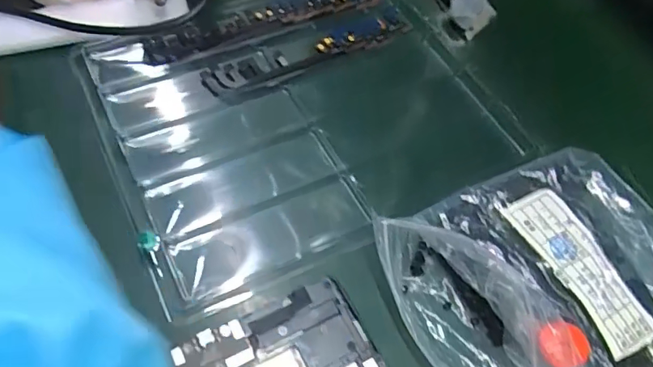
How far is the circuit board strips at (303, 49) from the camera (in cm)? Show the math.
Endpoints: (208, 91), (399, 16)
Actual size ≈ 15.7 cm
Size in pixels = sqrt((399 - 208)^2 + (91 - 16)^2) = 205 px
Focal length ≈ 500 px
Distance = focal length * actual size / size in pixels = 500 * 15.7 / 205 = 38.3 cm
